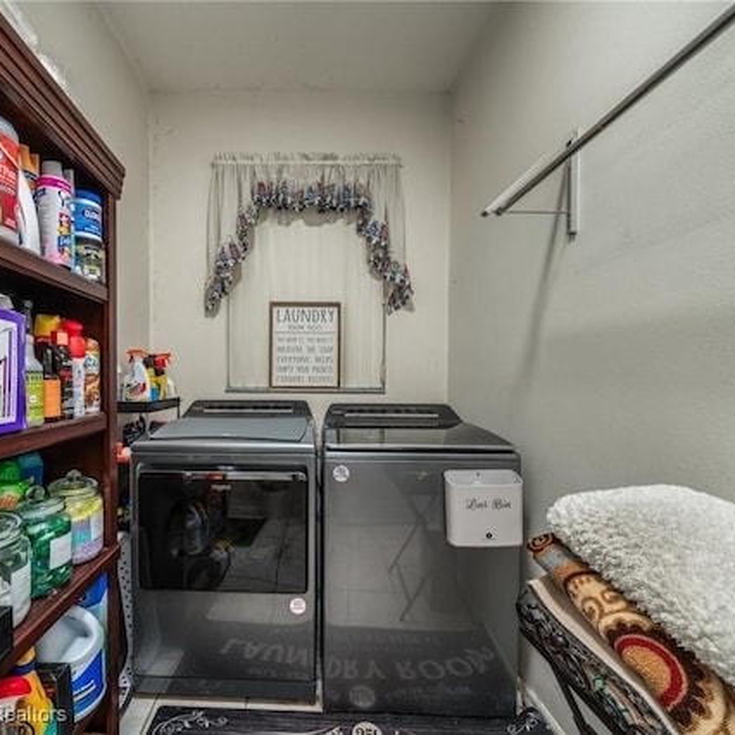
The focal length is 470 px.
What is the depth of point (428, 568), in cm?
158.2
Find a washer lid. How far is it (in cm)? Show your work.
Pixel: (414, 439)
Edge pixels: (325, 439), (511, 444)
Size in the image = √((511 − 325)² + (444 − 439)²) = 186 px
True size ≈ 68.1 cm
Distance = focal length × true size / size in the image = 470 × 68.1 / 186 = 172.1 cm
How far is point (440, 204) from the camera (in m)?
2.437
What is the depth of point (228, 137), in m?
2.421
